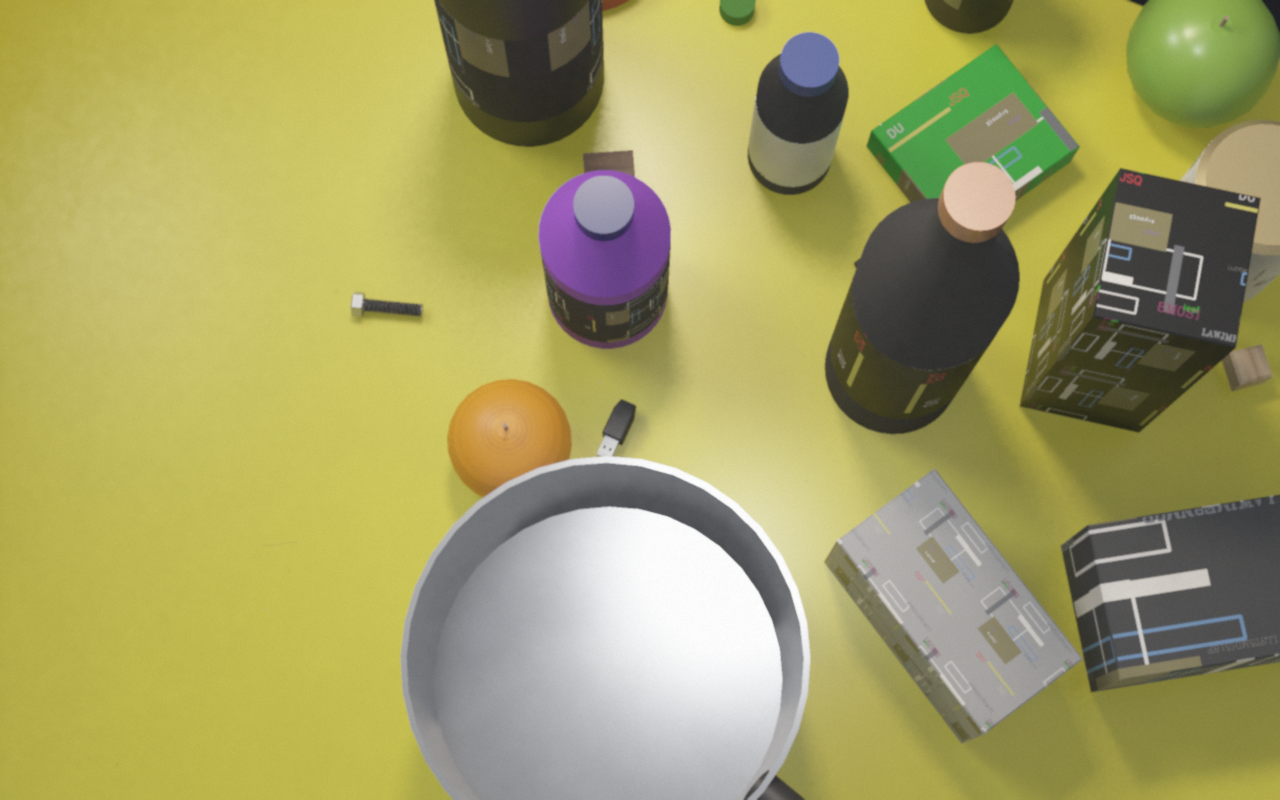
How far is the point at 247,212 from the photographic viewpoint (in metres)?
1.176

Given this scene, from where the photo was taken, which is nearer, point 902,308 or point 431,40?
point 902,308

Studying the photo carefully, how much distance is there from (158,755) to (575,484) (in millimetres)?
272

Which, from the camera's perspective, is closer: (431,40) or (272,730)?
(272,730)

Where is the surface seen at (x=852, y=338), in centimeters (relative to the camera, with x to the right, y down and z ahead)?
(10.7, -3.1, 103.5)

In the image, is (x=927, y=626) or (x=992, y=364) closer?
(x=927, y=626)

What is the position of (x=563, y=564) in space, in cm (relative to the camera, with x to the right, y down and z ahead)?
(-4.2, 9.0, 112.7)

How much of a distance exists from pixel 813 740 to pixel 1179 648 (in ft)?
0.654

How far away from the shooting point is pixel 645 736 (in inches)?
43.56

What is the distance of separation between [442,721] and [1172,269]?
0.449 metres

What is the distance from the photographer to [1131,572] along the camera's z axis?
3.476ft

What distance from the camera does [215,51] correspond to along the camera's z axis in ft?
3.932

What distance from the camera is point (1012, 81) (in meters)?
1.166

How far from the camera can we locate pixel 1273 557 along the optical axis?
1.061 m

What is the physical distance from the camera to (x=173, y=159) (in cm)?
118.3

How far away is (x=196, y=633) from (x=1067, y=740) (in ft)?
1.561

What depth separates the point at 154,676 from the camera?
111.7 cm
